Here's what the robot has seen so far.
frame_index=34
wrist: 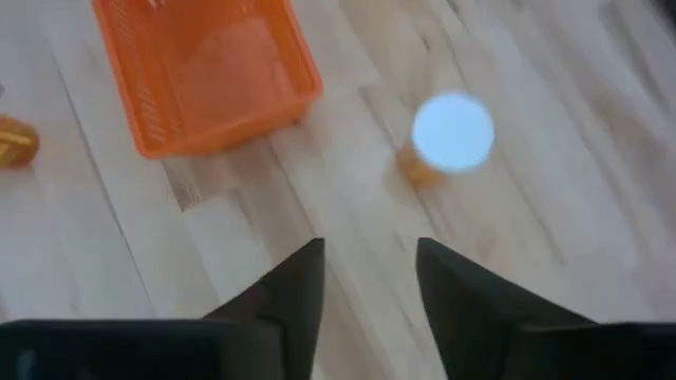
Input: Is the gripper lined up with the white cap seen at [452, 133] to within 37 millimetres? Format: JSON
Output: {"result": false}
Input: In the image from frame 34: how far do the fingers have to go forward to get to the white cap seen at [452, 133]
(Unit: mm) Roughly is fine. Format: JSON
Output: {"result_mm": 89}
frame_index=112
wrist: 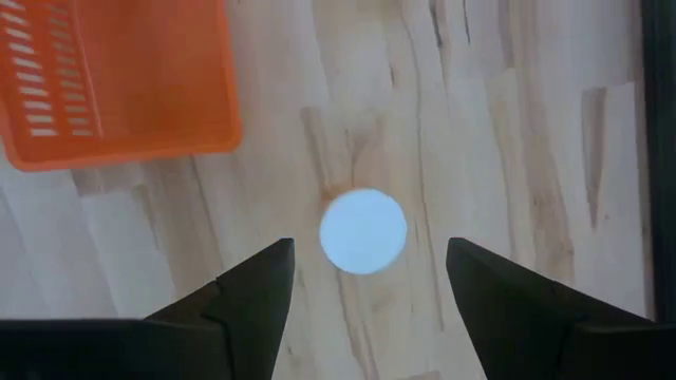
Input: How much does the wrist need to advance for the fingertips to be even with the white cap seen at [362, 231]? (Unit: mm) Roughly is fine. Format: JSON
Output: {"result_mm": 62}
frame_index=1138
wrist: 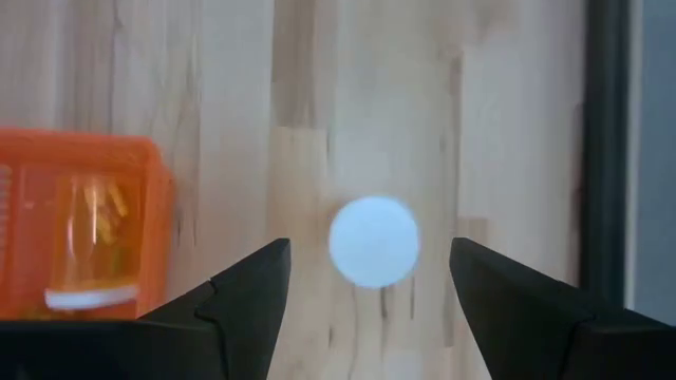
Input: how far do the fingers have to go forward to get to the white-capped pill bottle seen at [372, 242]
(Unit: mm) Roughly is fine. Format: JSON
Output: {"result_mm": 51}
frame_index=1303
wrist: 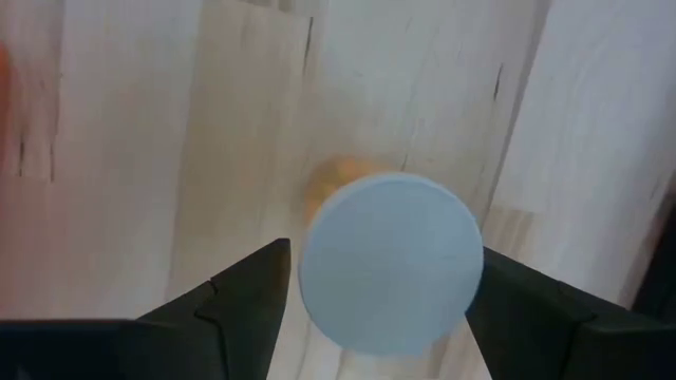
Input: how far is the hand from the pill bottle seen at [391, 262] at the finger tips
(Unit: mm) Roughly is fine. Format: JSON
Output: {"result_mm": 29}
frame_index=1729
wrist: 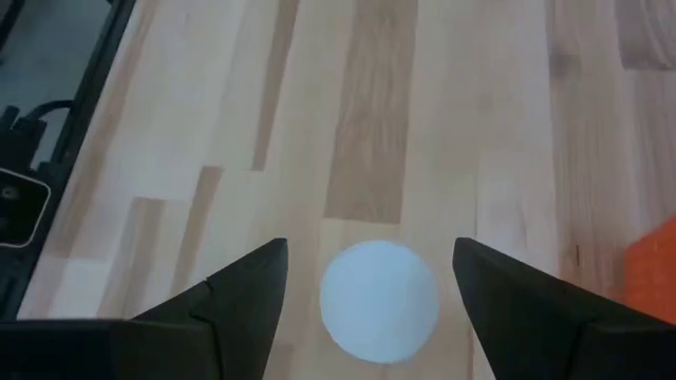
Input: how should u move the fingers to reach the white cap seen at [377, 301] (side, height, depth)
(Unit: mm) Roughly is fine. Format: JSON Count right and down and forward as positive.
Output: {"right_mm": 4, "down_mm": 28, "forward_mm": 11}
